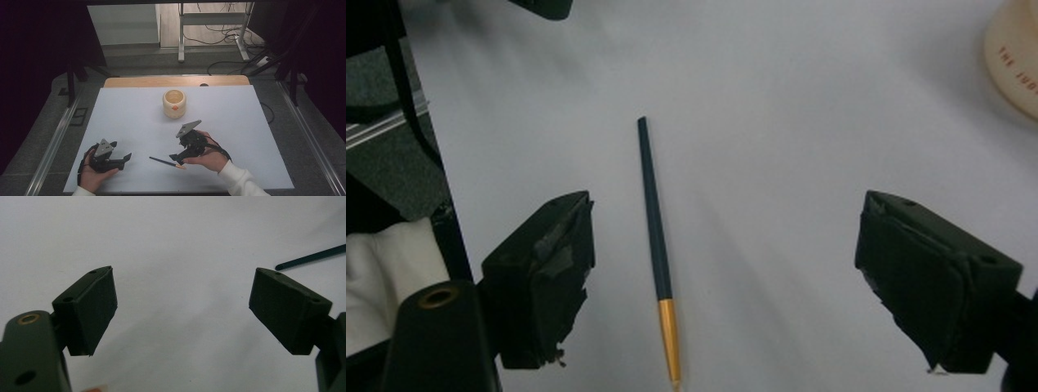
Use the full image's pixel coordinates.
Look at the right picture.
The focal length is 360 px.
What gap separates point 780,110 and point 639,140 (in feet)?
0.28

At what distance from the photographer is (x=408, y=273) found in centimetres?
29.2

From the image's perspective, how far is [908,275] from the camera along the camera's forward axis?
0.255ft

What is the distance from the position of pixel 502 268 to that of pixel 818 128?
0.605 ft

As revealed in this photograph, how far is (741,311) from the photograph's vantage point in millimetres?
173

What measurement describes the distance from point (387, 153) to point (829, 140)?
1436 mm

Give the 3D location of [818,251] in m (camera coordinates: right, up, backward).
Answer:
(0.064, -0.028, -0.179)

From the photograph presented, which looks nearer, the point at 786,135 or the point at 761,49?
the point at 786,135

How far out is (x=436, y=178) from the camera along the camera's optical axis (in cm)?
110.0

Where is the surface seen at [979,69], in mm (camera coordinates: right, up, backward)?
(170, 74, -207)

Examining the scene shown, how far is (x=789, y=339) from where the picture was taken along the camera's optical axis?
16.6 centimetres

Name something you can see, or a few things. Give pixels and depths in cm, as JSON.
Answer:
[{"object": "pen", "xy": [653, 221], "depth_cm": 19.2}]

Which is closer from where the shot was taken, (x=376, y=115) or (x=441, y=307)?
(x=441, y=307)

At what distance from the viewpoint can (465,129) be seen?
229mm

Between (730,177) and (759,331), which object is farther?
(730,177)

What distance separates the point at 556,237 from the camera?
3.01 inches

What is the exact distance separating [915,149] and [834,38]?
0.09 m

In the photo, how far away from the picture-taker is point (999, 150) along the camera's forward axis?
18.8 cm
